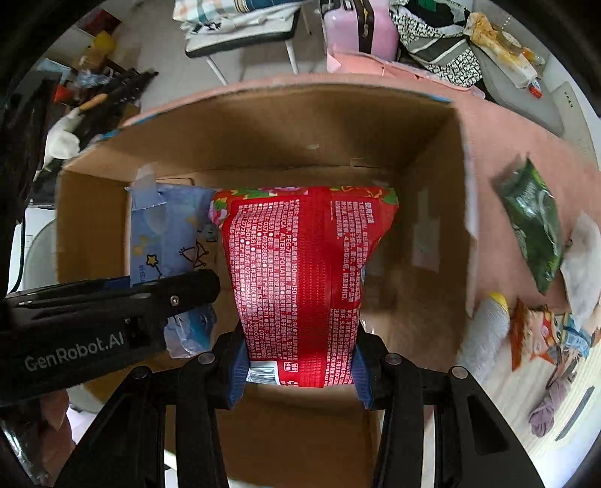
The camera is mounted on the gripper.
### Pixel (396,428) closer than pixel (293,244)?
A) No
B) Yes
B) Yes

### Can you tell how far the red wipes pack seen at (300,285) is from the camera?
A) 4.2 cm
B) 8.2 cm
B) 8.2 cm

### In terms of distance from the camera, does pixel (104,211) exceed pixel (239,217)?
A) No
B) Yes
B) Yes

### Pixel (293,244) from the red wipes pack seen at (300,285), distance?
1.5 cm.

